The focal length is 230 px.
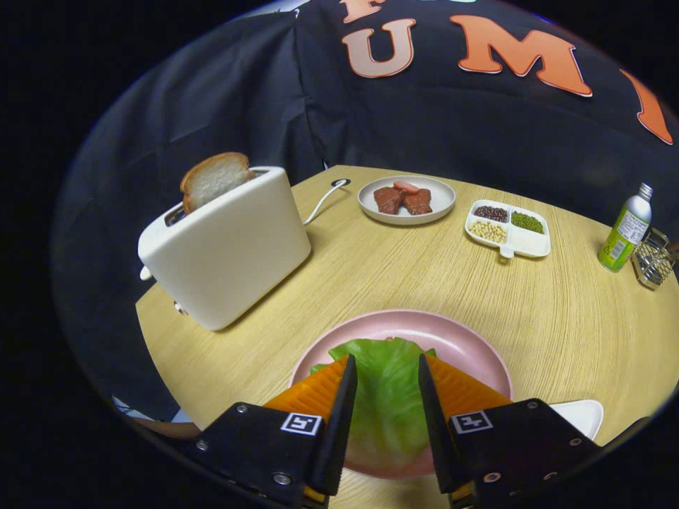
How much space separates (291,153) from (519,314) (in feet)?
3.636

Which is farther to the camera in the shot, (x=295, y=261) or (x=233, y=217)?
(x=295, y=261)

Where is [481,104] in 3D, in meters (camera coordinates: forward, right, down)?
(0.419, 0.352, -0.493)

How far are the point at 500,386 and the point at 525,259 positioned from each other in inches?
9.51

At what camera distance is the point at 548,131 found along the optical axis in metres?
0.321

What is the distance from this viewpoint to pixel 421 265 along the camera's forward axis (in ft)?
1.038

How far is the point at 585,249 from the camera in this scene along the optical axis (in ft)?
0.792

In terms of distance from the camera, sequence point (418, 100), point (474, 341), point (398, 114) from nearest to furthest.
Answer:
point (474, 341) → point (418, 100) → point (398, 114)

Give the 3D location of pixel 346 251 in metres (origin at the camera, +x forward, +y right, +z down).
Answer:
(0.380, 0.012, -0.006)

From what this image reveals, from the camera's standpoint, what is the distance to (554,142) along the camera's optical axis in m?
0.329

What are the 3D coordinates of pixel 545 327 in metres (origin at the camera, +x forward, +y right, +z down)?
(0.179, 0.237, 0.100)

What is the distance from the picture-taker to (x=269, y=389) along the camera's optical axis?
0.683 ft

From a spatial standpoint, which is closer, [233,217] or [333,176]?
[233,217]

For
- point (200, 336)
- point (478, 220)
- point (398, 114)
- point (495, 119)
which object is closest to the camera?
point (200, 336)

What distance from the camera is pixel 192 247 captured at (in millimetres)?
219

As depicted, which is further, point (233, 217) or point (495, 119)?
point (495, 119)

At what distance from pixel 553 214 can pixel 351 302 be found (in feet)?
1.568

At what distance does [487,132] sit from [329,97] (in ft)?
2.237

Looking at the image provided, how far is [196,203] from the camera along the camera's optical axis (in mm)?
225

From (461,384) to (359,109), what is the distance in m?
0.998

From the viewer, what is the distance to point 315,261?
0.375m

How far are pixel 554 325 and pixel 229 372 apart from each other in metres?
0.409

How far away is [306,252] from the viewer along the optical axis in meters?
0.361
